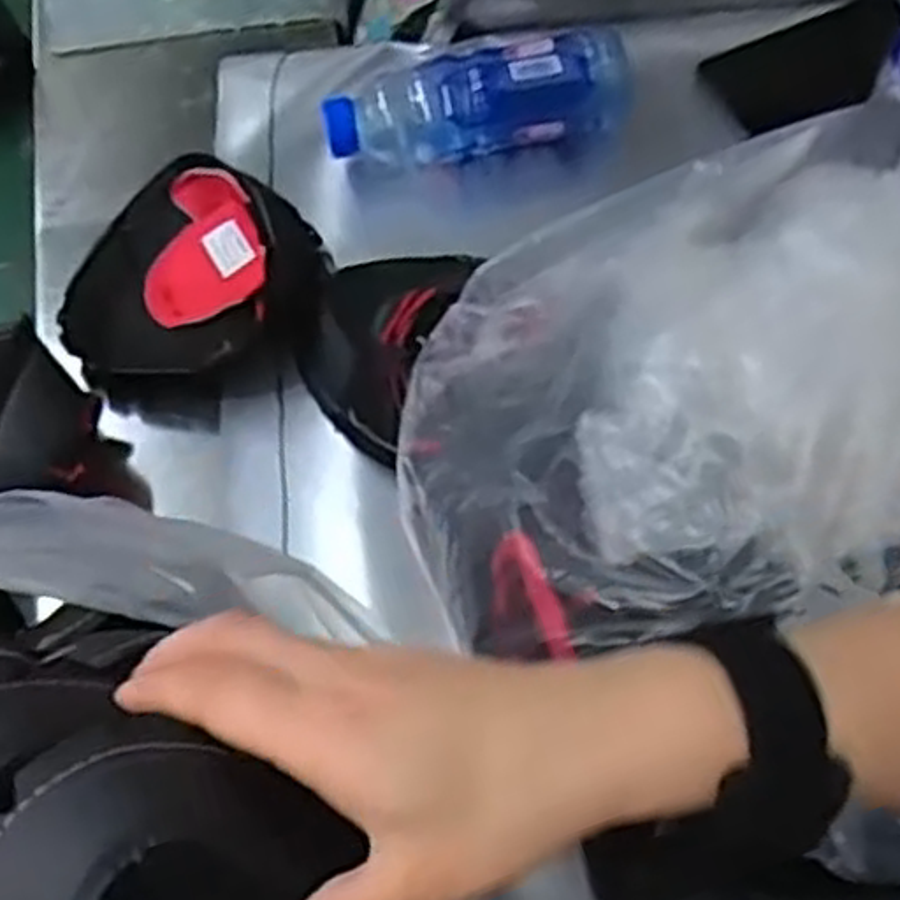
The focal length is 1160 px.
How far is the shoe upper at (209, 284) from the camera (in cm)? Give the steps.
Opposite edges: (277, 193), (87, 383)
Real size ≈ 18.3 cm
Size in pixels = √((277 − 87)² + (383 − 193)²) = 269 px
Distance from the camera = focal length × real size ÷ size in pixels = 1160 × 18.3 ÷ 269 = 78.9 cm
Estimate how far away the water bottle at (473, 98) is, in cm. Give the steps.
Opposite edges: (324, 133), (626, 65)
Real size ≈ 21.9 cm
Size in pixels = √((626 − 324)² + (133 − 65)²) = 310 px
Distance from the camera = focal length × real size ÷ size in pixels = 1160 × 21.9 ÷ 310 = 81.9 cm
